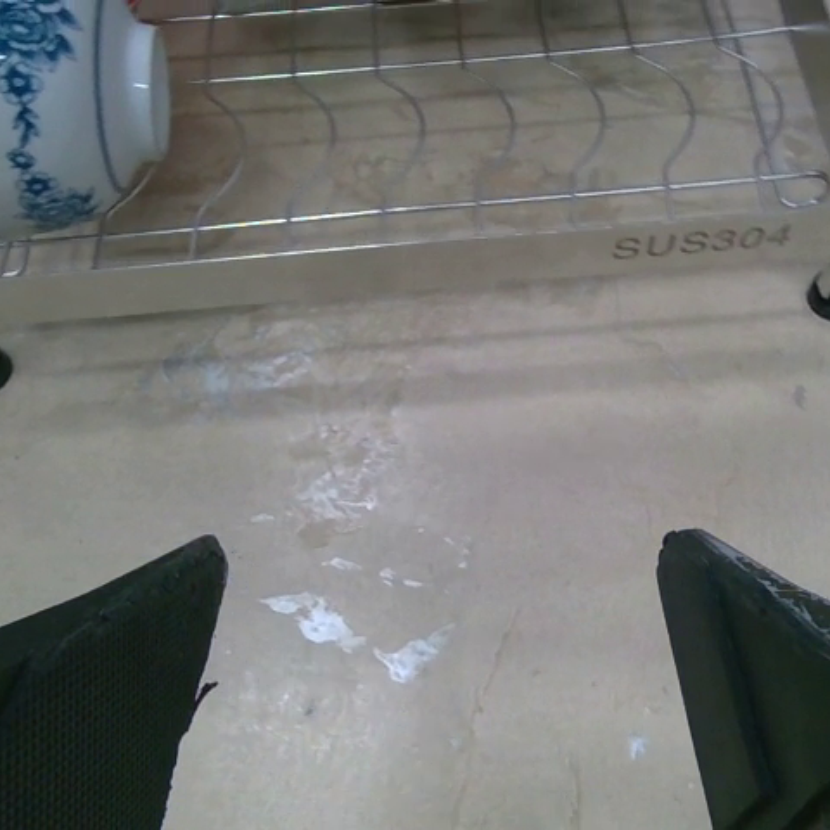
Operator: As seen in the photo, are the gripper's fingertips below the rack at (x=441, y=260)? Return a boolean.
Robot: true
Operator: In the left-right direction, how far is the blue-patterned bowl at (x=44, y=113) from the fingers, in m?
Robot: left by 0.137 metres
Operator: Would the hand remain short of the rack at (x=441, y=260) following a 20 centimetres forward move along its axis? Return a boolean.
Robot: false
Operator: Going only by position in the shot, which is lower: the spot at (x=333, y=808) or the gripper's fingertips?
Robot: the spot at (x=333, y=808)
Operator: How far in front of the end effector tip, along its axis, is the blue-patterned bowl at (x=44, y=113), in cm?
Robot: 15.3 centimetres
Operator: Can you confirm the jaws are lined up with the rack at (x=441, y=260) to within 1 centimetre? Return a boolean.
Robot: false
